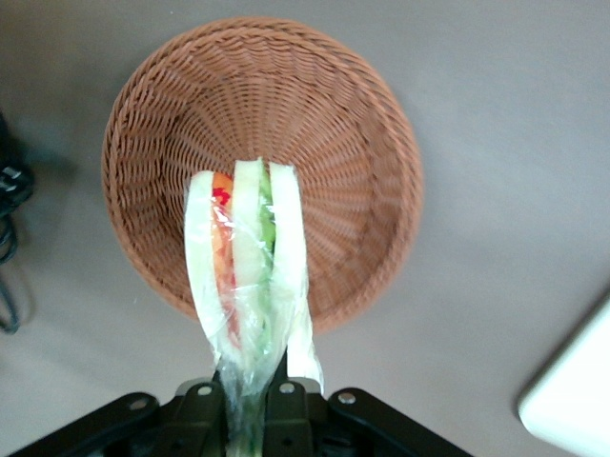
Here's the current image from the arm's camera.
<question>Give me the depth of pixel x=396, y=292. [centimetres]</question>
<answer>40.8 cm</answer>
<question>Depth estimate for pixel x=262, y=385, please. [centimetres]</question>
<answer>13.3 cm</answer>
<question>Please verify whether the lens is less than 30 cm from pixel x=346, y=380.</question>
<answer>nope</answer>
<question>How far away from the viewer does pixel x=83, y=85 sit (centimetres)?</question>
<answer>37.2 cm</answer>
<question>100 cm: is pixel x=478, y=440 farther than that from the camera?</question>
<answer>nope</answer>
